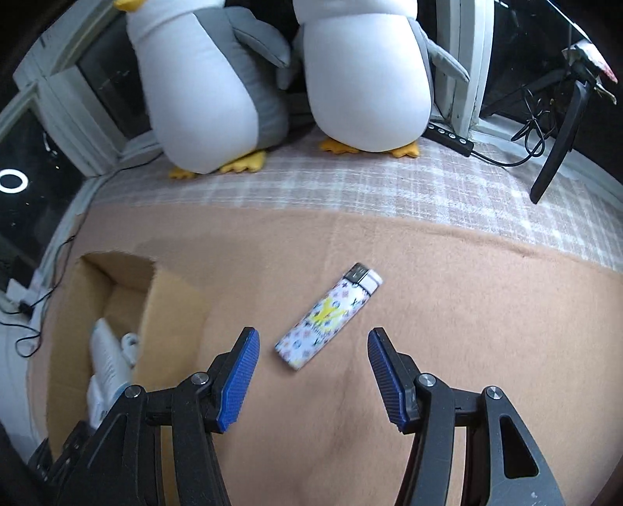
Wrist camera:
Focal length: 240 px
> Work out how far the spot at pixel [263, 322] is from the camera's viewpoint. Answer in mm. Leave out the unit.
168
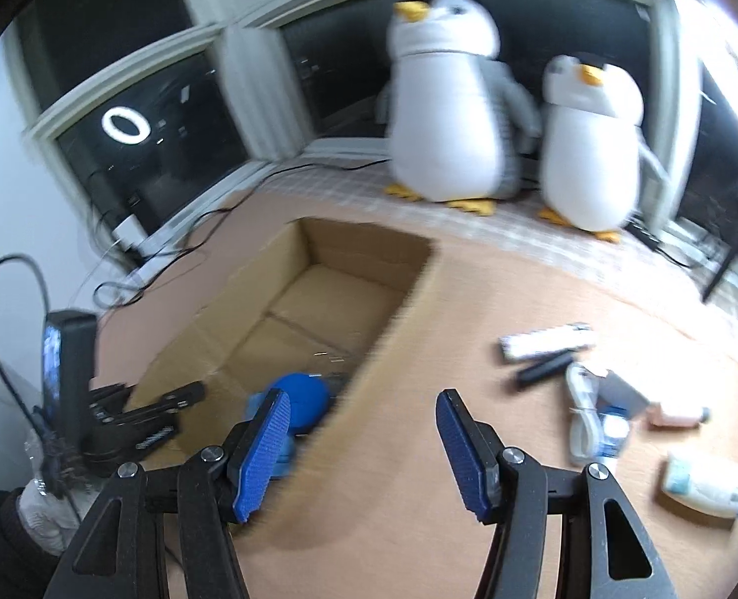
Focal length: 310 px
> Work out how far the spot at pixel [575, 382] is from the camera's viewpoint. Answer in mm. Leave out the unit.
183
